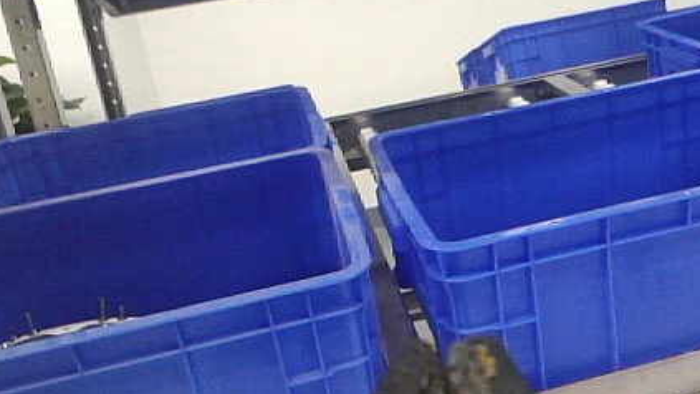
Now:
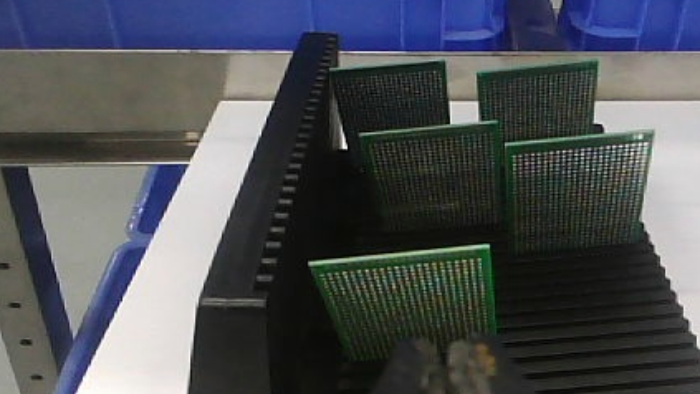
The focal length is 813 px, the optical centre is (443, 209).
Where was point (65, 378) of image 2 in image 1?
out of view
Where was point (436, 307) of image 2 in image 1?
out of view
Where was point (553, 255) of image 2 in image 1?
out of view
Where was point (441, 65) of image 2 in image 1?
out of view
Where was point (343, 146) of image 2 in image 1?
out of view
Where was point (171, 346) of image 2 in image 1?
out of view
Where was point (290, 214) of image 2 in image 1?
out of view
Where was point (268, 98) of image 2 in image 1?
out of view
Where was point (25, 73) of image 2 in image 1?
out of view
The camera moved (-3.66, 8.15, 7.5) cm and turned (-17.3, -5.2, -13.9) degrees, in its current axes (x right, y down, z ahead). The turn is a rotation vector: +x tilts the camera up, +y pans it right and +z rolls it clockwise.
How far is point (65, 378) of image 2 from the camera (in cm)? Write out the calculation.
In image 1: out of view, so can't triangulate
Depth by eye ≈ 81.6 cm
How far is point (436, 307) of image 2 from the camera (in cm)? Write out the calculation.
In image 1: out of view, so can't triangulate
Depth by eye ≈ 29.6 cm
